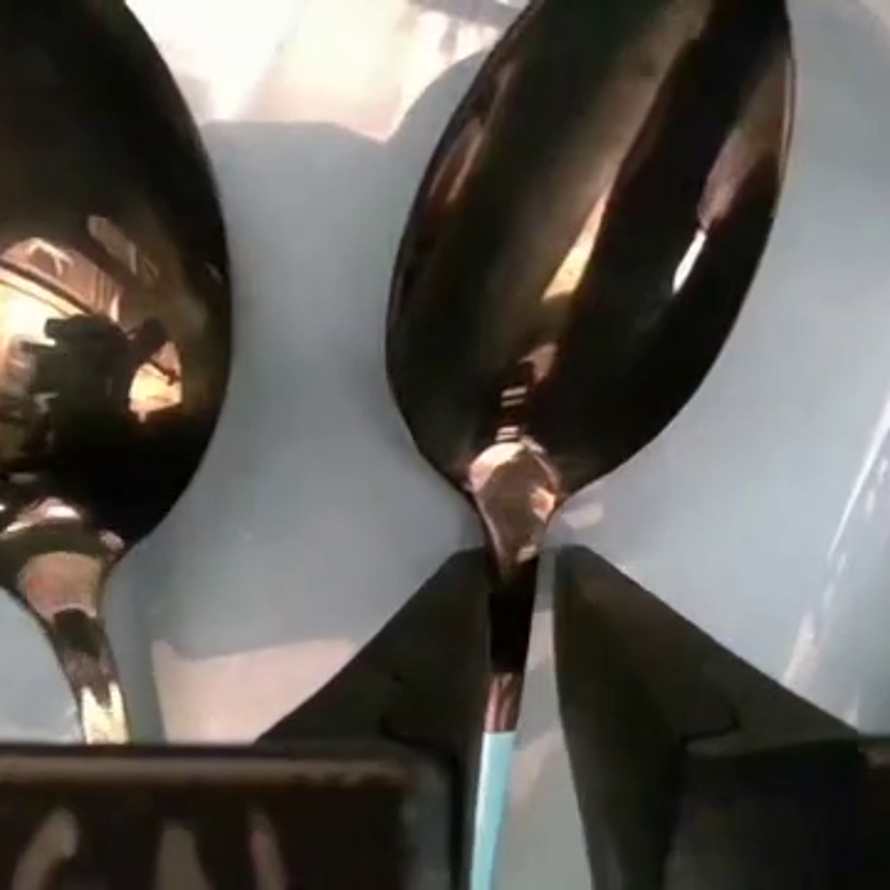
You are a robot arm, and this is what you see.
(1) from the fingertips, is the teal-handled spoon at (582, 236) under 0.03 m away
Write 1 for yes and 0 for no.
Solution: 0
